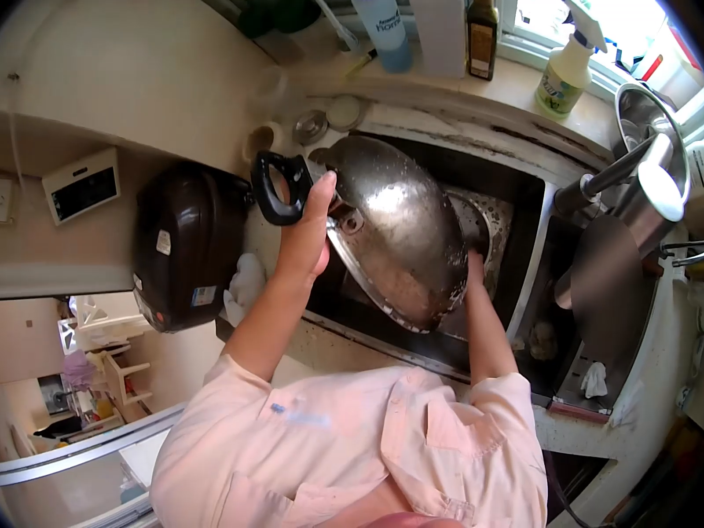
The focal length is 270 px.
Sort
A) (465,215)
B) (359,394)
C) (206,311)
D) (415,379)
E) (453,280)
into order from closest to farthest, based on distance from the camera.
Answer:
1. (359,394)
2. (453,280)
3. (415,379)
4. (206,311)
5. (465,215)

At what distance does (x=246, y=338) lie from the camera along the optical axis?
11.80 inches

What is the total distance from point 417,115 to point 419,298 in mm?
373

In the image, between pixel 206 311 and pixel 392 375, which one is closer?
pixel 392 375

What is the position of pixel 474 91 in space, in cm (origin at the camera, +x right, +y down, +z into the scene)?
(22.1, -30.5, 37.1)

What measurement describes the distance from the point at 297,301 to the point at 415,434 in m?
0.188

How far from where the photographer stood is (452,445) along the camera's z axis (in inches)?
8.33

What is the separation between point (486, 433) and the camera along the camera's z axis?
22.6cm

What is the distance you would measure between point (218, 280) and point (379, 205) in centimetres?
39.7

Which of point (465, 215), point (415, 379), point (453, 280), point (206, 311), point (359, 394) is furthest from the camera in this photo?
point (465, 215)

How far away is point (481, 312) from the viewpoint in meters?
0.418

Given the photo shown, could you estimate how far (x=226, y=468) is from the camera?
0.498 ft

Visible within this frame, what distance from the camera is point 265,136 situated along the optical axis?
1.562ft

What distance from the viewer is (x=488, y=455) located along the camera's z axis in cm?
19.7

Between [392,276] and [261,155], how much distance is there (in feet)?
0.613

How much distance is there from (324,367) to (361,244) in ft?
1.136

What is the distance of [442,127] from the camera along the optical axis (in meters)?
0.456

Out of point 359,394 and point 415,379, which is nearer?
point 359,394

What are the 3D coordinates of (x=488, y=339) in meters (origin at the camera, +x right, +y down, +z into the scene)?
(0.213, 0.115, 0.371)

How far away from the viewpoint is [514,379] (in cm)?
29.7

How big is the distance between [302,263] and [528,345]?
657 mm

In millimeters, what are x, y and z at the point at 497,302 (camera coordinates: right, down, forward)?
(353, 90, 581)

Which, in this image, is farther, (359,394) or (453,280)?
(453,280)
